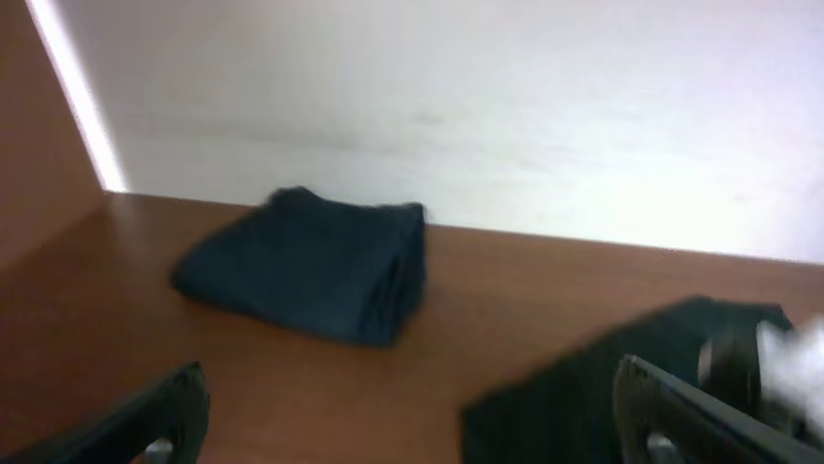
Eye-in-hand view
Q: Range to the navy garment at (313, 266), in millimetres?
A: 495mm
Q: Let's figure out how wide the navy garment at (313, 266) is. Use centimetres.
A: 27.8cm
